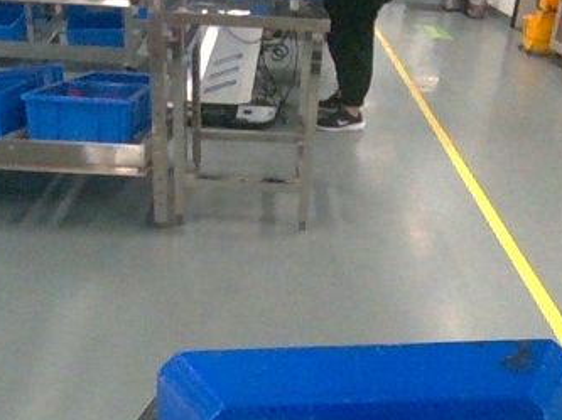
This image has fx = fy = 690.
- the surface at 402,405 depth: 6.5 cm.
- sensor-to-surface at 321,366 distance: 7.2 cm.
- depth to the surface at 243,378: 6.8 cm.
- larger camera distance the surface at 157,129 or the surface at 194,380: The surface at 157,129.
- the surface at 321,360 z-depth: 7.3 cm.
